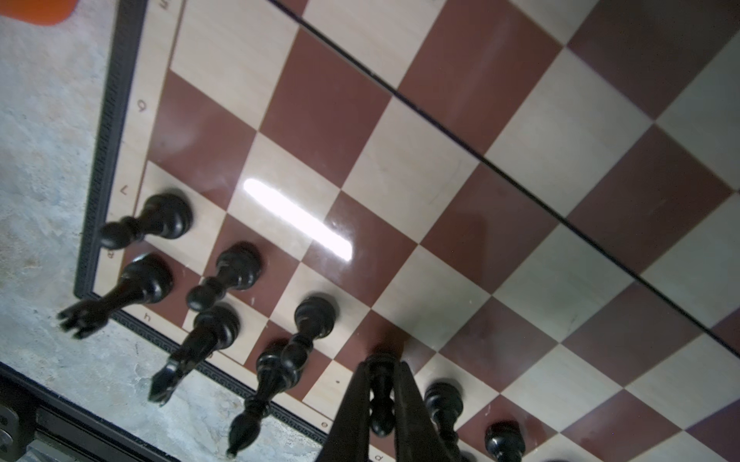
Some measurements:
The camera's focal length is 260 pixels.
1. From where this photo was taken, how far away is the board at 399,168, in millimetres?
Approximately 81 mm.
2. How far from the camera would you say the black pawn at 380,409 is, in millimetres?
Depth: 86 mm.
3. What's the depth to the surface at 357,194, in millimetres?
Estimated at 85 mm.
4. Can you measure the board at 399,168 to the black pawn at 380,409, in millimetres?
About 74 mm, straight-line.
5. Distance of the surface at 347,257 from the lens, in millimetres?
Its depth is about 93 mm.
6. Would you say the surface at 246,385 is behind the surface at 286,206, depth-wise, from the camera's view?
yes
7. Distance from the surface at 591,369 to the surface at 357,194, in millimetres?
It's about 104 mm.
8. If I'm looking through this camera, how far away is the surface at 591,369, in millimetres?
Roughly 96 mm from the viewpoint.
